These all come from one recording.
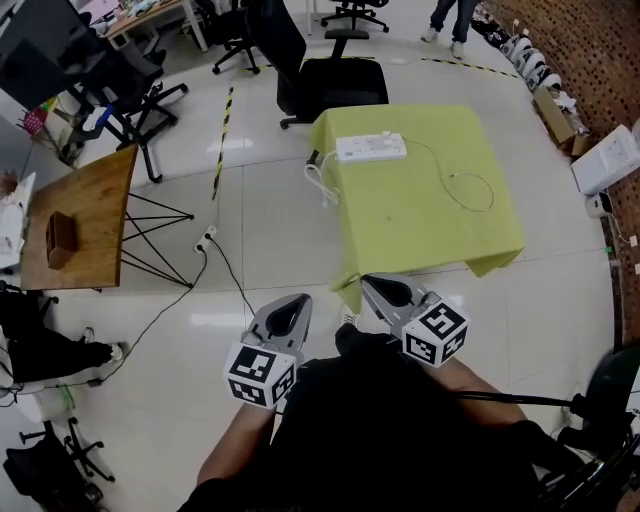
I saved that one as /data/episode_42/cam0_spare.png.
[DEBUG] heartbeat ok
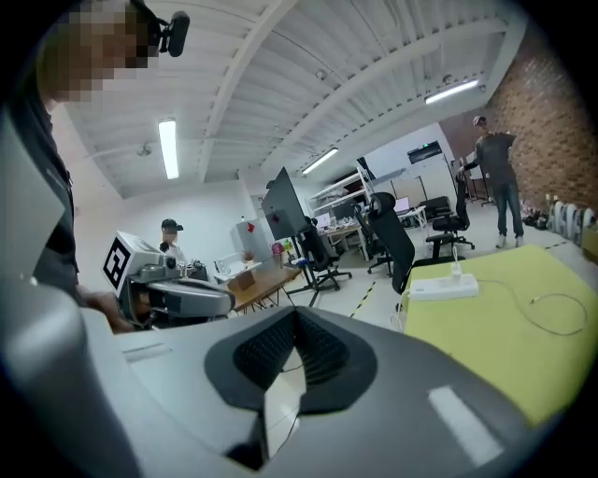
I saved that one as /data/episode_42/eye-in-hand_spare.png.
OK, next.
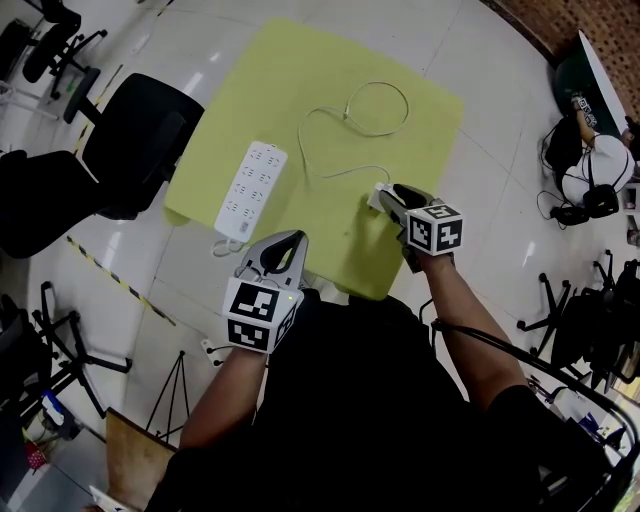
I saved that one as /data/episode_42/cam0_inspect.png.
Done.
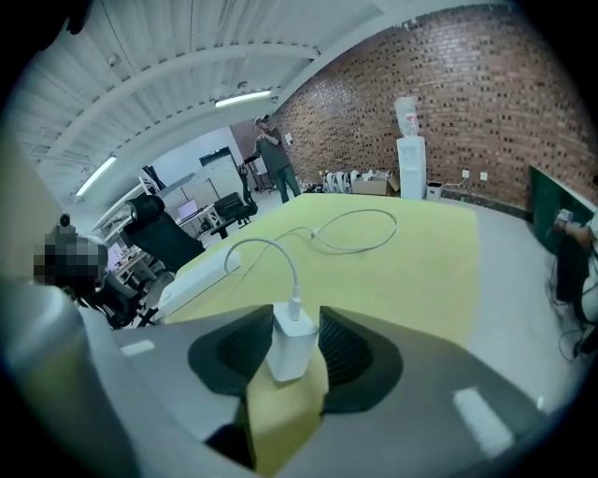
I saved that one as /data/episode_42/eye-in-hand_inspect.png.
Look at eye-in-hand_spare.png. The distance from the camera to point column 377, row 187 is 13.7 feet.
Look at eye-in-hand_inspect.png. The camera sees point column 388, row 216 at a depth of 0.9 feet.
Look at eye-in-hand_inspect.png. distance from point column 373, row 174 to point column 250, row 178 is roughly 18.5 feet
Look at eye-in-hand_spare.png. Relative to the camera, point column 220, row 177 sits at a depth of 9.5 feet.
